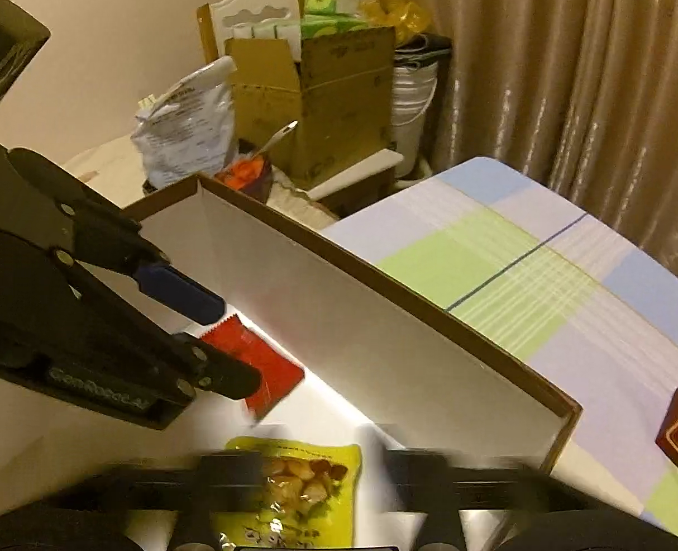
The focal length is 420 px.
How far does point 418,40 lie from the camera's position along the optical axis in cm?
121.9

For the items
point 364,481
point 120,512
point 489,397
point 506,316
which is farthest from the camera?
point 506,316

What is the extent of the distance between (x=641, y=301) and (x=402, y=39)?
115.1 centimetres

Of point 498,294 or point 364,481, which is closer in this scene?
point 364,481

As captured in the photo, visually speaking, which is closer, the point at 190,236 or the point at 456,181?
the point at 190,236

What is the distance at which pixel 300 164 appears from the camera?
41.44 inches

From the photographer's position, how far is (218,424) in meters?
0.245

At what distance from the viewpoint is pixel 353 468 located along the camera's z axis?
223 mm

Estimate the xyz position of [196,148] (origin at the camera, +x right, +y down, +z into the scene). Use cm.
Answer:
(-34.4, -32.1, 95.9)

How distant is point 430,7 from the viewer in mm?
1323

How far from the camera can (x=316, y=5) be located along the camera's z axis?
3.565 feet

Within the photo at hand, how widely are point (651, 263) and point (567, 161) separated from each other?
965 mm

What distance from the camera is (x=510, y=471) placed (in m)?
0.076

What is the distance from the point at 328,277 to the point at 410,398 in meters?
0.076

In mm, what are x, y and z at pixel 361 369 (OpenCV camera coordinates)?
(13, 52, 229)

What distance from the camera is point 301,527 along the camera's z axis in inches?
7.53

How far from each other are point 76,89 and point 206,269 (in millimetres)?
1344
